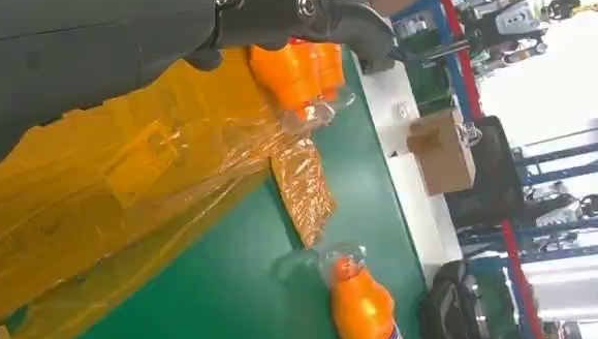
> Does pixel (6,320) appear closer to the camera than pixel (147,181) in this picture? Answer in JSON.
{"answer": true}
> Report the depth value at pixel (114,237). Answer in inches. Answer in JSON.
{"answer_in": 11.5}
> Find the depth of the sheet located at (125,180). Answer in inches. Answer in JSON.
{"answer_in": 12.2}
> Can you tell how far pixel (158,309) is from the camera? Answer in inches. Answer in JSON.
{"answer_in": 12.4}
> Which has the larger distance to the camera, pixel (148,183) or pixel (109,275)? Answer in JSON.
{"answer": "pixel (148,183)"}
> What distance separates pixel (114,237) from the sheet located at (125,180)? Answer in inches. Answer in JSON.
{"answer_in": 1.6}
> Depth of pixel (83,321) from the viewer? Answer in inches. Answer in JSON.
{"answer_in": 10.2}
